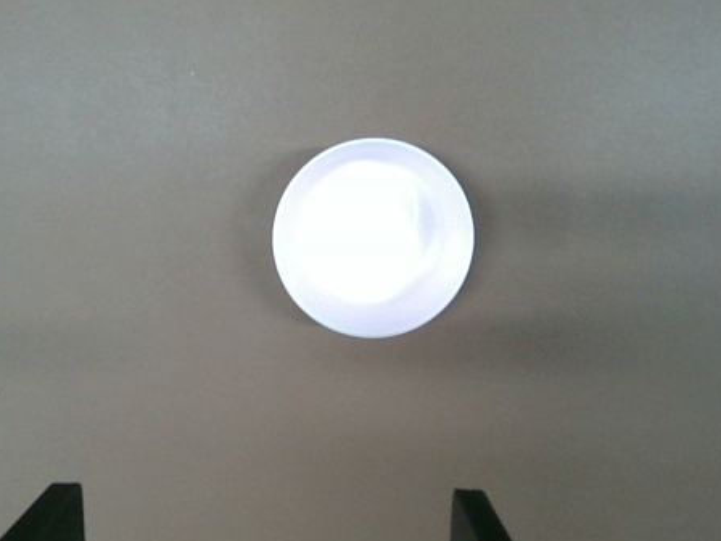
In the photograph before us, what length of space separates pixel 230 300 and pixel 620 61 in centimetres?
29.2

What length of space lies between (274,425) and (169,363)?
8.7cm

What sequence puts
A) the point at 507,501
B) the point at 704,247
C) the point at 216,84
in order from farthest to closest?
the point at 507,501, the point at 704,247, the point at 216,84

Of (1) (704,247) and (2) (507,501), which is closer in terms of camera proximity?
(1) (704,247)

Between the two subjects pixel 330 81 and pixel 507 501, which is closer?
pixel 330 81

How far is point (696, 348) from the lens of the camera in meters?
0.441

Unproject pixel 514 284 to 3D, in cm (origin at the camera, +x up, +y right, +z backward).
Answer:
(-1.0, 10.2, -42.9)

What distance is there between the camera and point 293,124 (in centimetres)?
40.4

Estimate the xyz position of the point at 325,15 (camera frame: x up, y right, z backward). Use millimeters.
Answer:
(158, -22, -391)

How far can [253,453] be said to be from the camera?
44.4 centimetres

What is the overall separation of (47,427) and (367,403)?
23.5cm

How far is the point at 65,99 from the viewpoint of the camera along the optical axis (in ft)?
1.289

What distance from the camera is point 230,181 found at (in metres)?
0.408

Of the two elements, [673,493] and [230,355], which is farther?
[673,493]

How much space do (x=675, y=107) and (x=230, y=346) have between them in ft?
1.074

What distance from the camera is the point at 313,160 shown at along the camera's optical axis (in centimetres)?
38.0

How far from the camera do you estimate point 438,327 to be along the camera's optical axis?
17.05 inches

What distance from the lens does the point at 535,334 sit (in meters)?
0.436

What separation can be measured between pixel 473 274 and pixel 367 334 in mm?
87

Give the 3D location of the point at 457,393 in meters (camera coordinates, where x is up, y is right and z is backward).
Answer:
(-0.086, 0.067, -0.442)

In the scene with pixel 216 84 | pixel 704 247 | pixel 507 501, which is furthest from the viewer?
pixel 507 501

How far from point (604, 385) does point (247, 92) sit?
313 millimetres

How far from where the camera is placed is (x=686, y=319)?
0.437 metres
